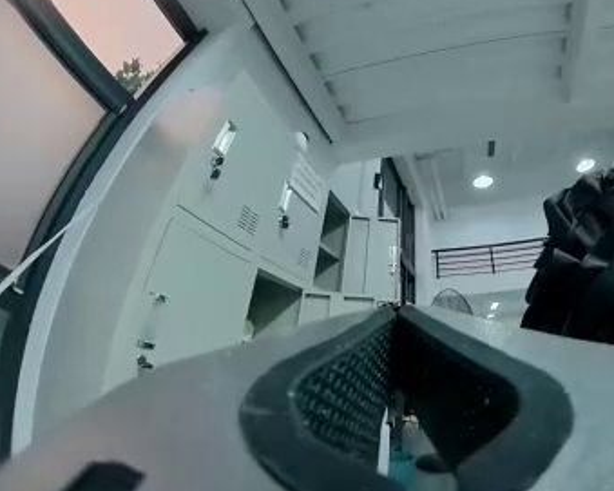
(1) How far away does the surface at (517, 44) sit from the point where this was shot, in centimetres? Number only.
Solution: 106.3
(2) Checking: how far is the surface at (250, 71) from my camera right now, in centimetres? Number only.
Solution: 136.5
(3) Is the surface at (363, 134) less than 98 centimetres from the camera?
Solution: No
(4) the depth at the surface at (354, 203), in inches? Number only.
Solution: 100.2
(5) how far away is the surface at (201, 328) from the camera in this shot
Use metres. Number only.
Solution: 0.640
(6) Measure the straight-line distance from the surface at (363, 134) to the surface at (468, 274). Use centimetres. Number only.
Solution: 530.8
